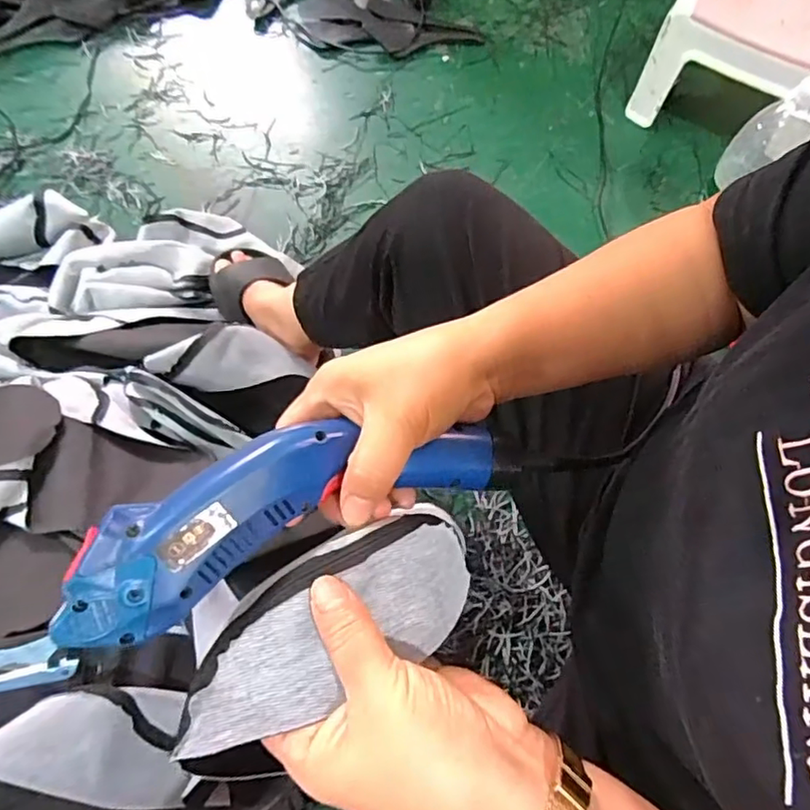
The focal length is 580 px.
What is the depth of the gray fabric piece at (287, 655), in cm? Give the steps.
Endpoints: (185, 705), (470, 580)
True span ≈ 14.3 cm
Apparent span = √((470 − 185)² + (705 − 580)²) = 311 px
Depth = focal length × true span ÷ apparent span = 580 × 14.3 ÷ 311 = 26.7 cm
